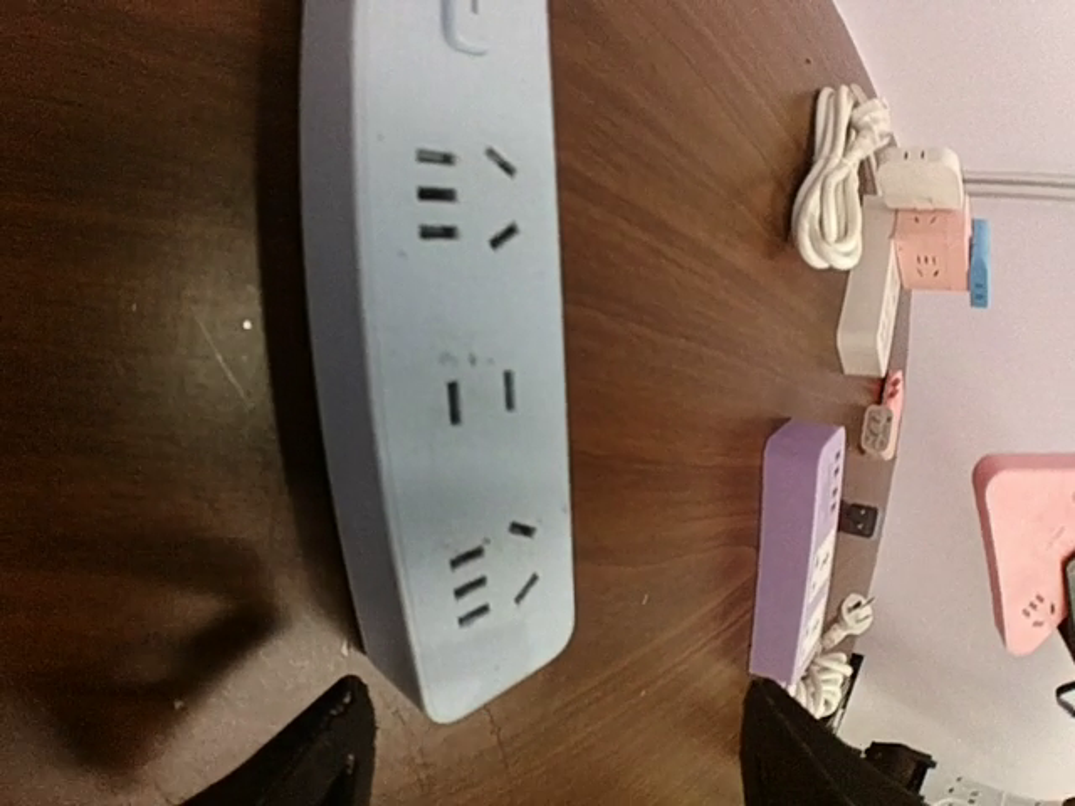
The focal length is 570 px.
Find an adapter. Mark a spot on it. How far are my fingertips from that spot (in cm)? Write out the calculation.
Where the fingertips would meet: at (558, 712), depth ≈ 9.3 cm
Adapter: at (430, 234), depth ≈ 8.6 cm
Forward = object depth - fingertip depth = 8.6 - 9.3 = -0.7 cm
Right of the fingertips ≈ -2.0 cm
Down from the fingertips ≈ -8.3 cm
Straight-line distance = √(forward² + right² + down²) = √((-0.7)² + (-2.0)² + (-8.3)²) = 8.6 cm
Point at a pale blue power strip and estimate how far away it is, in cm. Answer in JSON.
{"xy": [980, 230], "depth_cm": 33.8}
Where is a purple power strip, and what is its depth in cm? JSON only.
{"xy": [803, 452], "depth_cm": 25.9}
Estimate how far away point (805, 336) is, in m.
0.302
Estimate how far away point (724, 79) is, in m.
0.205
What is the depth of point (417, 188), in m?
0.083
